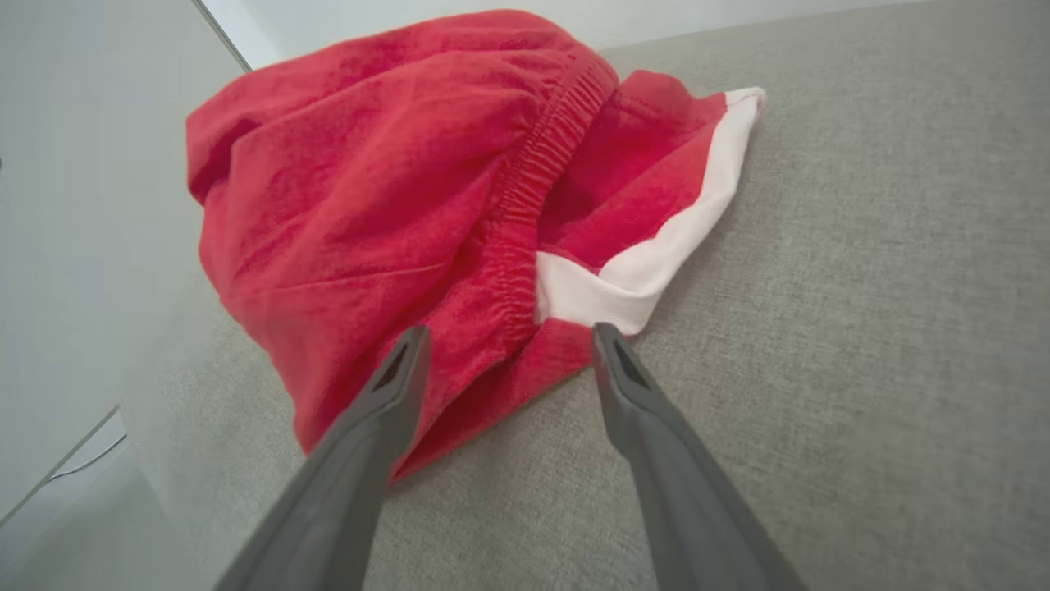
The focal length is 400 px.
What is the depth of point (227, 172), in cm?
14.3
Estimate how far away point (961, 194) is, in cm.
11.4
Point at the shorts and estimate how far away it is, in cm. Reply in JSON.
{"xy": [393, 204], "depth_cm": 12.0}
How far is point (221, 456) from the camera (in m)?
0.207
